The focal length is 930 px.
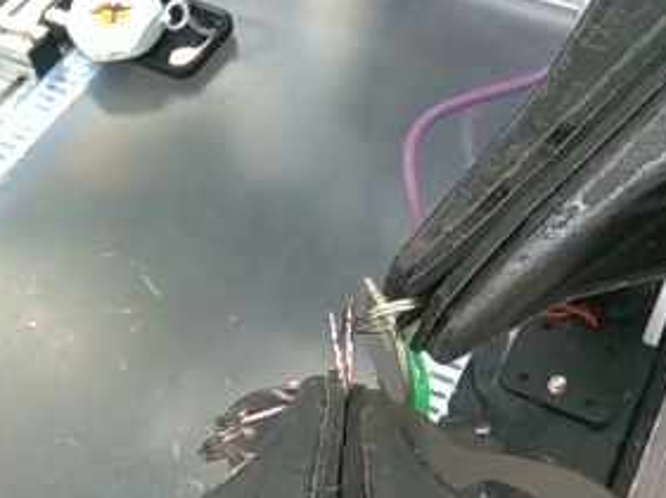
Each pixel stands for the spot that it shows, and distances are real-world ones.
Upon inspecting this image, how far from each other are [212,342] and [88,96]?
0.835 feet

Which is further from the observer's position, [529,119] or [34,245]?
[34,245]

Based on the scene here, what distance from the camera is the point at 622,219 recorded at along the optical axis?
14.7 cm

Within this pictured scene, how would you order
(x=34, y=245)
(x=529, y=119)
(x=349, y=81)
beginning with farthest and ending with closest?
(x=349, y=81)
(x=34, y=245)
(x=529, y=119)

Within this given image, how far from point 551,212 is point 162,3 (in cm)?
65.7

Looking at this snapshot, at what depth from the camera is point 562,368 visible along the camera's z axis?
54.4 centimetres

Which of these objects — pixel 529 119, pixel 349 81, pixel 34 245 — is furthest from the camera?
pixel 349 81

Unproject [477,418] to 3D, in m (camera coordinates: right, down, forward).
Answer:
(0.084, 0.099, 0.534)

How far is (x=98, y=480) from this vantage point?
0.53 metres

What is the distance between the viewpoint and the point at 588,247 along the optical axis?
147mm

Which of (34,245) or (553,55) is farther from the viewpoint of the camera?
(553,55)

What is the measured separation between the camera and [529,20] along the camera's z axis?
749 mm

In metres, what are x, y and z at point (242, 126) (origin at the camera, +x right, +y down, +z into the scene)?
(-0.066, -0.090, 0.694)

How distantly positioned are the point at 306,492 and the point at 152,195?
0.58 meters

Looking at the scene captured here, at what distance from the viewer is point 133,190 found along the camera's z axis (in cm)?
66.2

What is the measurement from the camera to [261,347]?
57.4 cm

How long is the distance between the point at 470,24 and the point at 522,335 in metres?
0.30

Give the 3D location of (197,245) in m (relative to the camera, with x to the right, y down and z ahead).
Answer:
(-0.090, -0.002, 0.627)

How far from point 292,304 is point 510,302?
0.45 m

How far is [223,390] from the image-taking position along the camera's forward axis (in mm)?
557

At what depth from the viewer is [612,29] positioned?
0.14 metres

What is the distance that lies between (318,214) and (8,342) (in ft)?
0.71
